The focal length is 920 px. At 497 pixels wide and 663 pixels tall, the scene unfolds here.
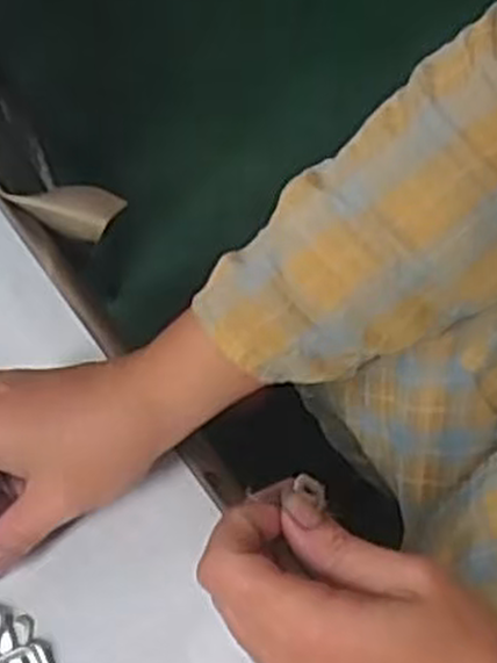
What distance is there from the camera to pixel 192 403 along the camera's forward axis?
1.214ft

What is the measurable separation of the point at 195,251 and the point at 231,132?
0.649 feet

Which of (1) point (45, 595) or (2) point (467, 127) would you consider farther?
(1) point (45, 595)

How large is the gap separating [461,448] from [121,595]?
212 mm

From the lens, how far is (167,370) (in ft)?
1.215

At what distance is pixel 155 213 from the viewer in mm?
1387

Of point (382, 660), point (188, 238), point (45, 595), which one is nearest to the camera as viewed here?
point (382, 660)

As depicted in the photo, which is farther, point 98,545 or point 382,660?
point 98,545

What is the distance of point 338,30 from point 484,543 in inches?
46.49

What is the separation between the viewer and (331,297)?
36.2 cm

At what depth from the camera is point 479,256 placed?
36.0 centimetres

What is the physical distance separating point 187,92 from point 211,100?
3.8 centimetres

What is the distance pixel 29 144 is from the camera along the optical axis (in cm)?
122.0

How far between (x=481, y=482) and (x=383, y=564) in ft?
0.515

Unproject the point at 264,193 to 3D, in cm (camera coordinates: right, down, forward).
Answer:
(2.5, -20.8, 142.6)

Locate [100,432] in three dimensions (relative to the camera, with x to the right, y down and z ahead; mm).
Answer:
(-59, 41, 368)

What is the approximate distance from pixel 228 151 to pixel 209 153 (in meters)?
0.029

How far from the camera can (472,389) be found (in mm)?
524

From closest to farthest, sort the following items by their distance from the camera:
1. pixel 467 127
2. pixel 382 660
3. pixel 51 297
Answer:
pixel 382 660 < pixel 467 127 < pixel 51 297

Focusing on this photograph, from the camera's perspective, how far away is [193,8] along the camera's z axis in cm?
143.0

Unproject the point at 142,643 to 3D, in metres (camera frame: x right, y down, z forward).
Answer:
(-0.049, 0.143, 0.411)

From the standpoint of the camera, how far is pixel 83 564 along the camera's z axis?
1.390 feet

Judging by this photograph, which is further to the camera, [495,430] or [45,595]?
[495,430]
